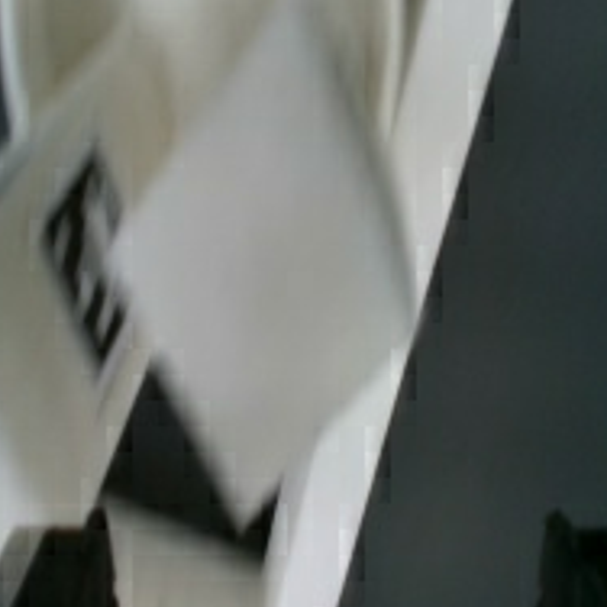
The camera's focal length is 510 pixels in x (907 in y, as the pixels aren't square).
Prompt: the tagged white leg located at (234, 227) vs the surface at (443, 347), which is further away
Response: surface at (443, 347)

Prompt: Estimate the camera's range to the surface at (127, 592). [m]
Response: 0.181

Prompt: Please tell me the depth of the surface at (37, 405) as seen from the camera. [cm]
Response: 9.1

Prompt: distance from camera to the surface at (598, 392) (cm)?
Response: 20.0

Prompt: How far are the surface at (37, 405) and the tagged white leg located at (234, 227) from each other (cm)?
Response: 4.4

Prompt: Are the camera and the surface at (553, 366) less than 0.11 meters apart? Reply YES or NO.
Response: NO.

